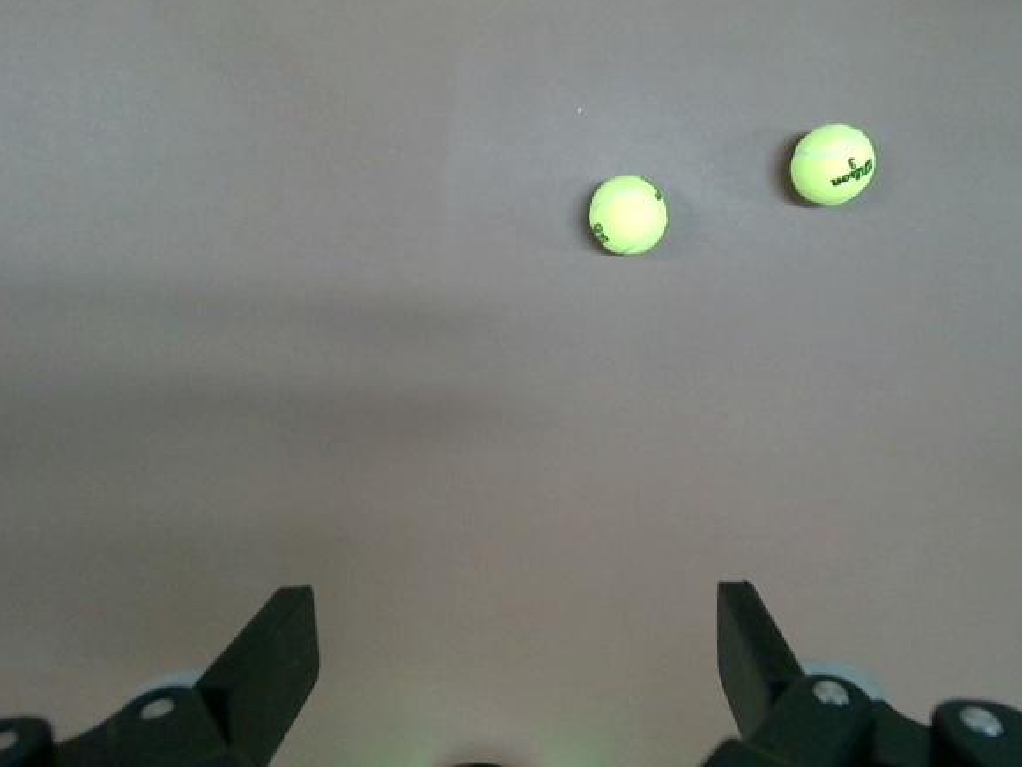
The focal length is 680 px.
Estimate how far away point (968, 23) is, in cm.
61.2
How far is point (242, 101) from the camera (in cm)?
59.2
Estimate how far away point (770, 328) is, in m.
0.650
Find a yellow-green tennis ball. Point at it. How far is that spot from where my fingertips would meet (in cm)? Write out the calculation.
Where the fingertips would meet: at (518, 595), depth ~ 16.4 cm
Yellow-green tennis ball: at (834, 157), depth ~ 57.2 cm
Forward = object depth - fingertip depth = 57.2 - 16.4 = 40.8 cm
Right of the fingertips ~ 24.0 cm
Down from the fingertips ~ -21.9 cm
Total distance = sqrt(forward**2 + right**2 + down**2) = sqrt(40.8**2 + 24.0**2 + (-21.9)**2) = 52.2 cm
